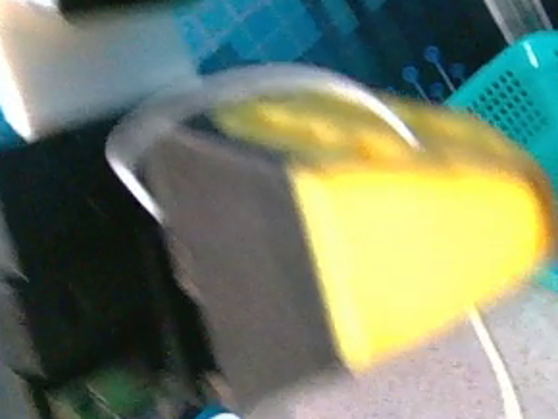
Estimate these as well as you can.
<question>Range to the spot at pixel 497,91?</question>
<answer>81.2 cm</answer>
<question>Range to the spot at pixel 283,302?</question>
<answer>12.6 cm</answer>
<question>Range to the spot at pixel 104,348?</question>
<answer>15.3 cm</answer>
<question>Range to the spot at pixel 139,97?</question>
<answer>16.6 cm</answer>
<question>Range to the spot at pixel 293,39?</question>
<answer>80.7 cm</answer>
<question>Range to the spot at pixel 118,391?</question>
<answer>15.7 cm</answer>
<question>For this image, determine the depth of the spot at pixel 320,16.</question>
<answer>81.4 cm</answer>
